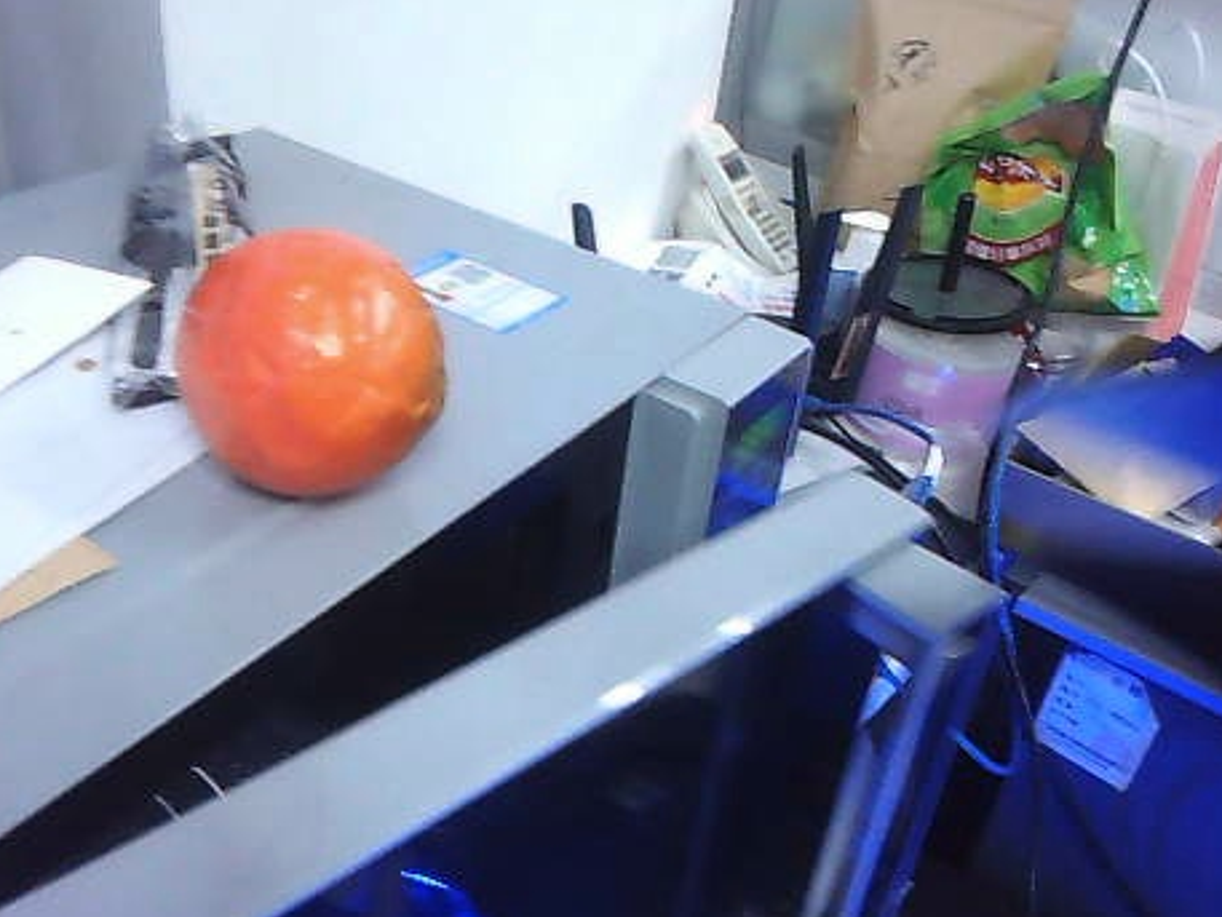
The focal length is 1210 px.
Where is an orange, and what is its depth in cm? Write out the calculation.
Pixel: (311, 359)
Opposite edges: (311, 228), (311, 498)
Apparent size = 498 - 228 = 270 px
Actual size ≈ 7.7 cm
Distance from the camera = focal length · actual size / apparent size = 1210 · 7.7 / 270 = 34.5 cm
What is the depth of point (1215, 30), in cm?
101.1
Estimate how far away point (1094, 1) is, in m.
1.062
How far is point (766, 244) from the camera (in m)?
1.130
